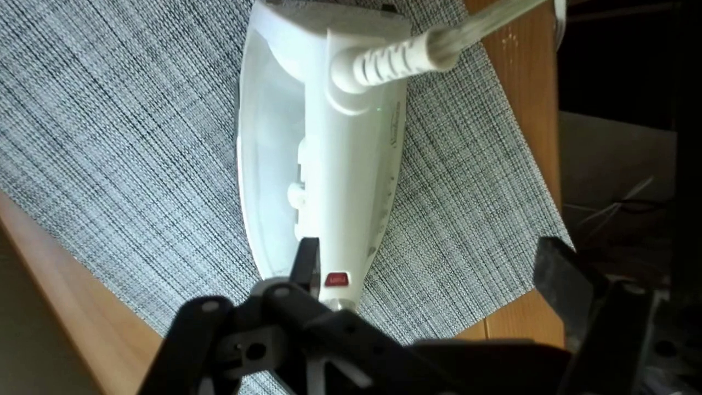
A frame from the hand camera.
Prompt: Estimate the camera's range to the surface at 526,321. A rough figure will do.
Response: The z-distance from the camera to the surface at 526,321 is 38 centimetres.

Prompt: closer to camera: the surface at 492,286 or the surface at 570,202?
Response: Between the surface at 492,286 and the surface at 570,202, the one closer to the camera is the surface at 492,286.

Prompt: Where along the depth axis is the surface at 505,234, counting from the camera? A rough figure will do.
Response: In this image, the depth of the surface at 505,234 is roughly 34 centimetres.

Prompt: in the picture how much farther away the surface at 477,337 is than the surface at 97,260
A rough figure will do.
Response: The offset in depth of the surface at 477,337 relative to the surface at 97,260 is 8 centimetres.

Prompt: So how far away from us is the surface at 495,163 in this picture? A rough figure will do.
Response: From the viewpoint of this photo, the surface at 495,163 is 32 centimetres away.

